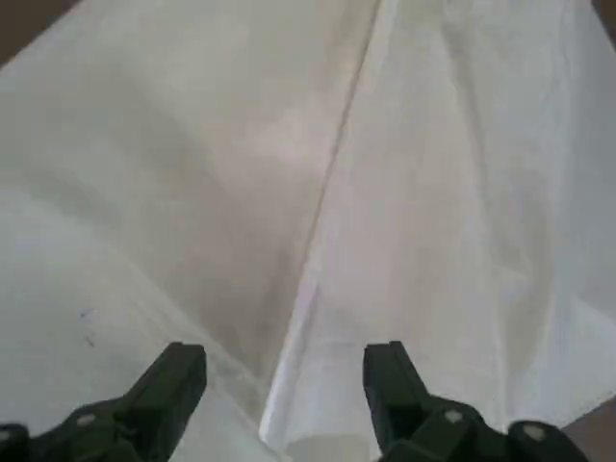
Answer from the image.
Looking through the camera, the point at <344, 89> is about 24.1 cm away.
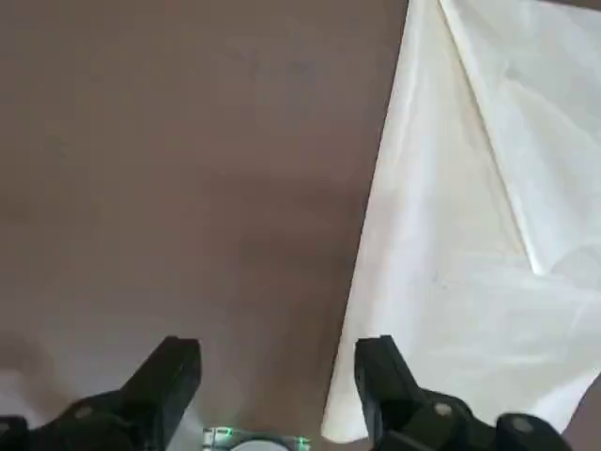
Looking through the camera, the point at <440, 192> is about 52.8 cm away.
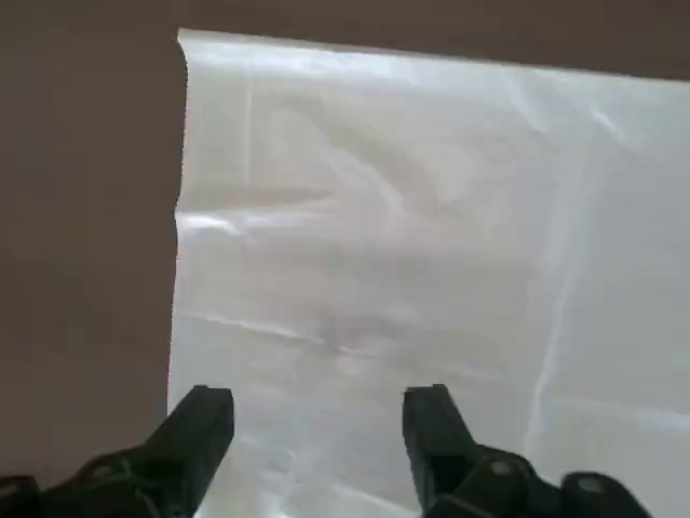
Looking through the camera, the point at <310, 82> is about 47.0 cm away.
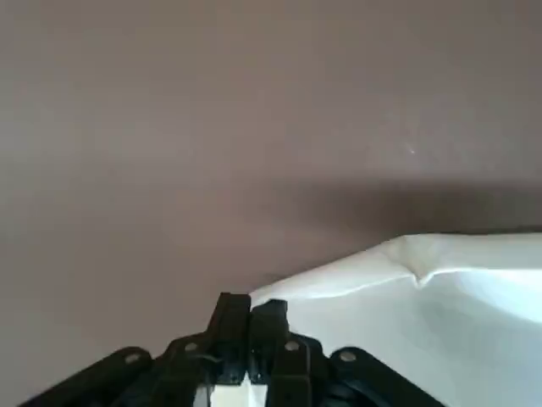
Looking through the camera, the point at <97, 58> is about 27.6 cm away.
